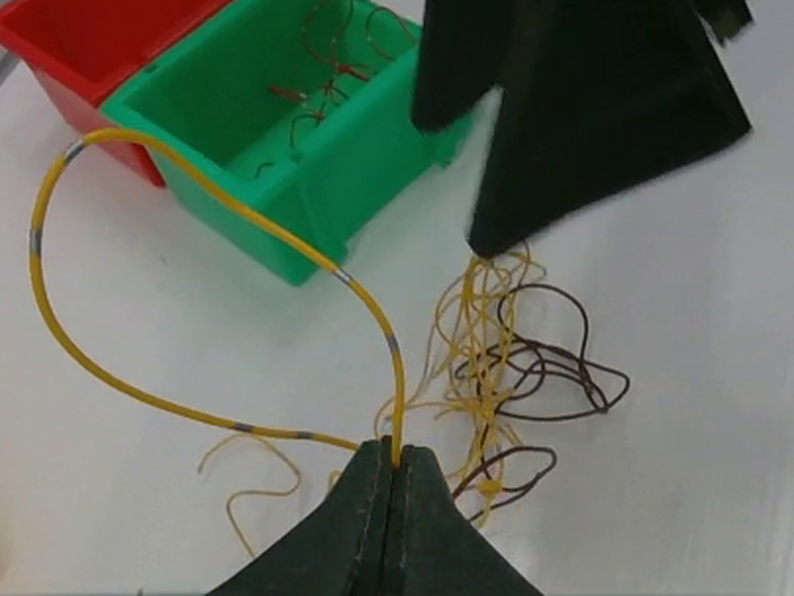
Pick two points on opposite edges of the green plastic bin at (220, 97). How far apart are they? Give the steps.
Real size ≈ 13.9 cm
Edges: (197, 30), (420, 171)
Size in the image = √((420 − 197)² + (171 − 30)²) = 264 px
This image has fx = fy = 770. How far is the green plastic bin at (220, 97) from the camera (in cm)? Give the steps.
Distance = focal length × real size ÷ size in the image = 770 × 13.9 ÷ 264 = 40.5 cm
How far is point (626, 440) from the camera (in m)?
0.344
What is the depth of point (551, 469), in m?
0.342
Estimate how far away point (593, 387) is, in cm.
35.9
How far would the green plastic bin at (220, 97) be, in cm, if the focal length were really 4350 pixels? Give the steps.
Distance = focal length × real size ÷ size in the image = 4350 × 13.9 ÷ 264 = 229.0 cm
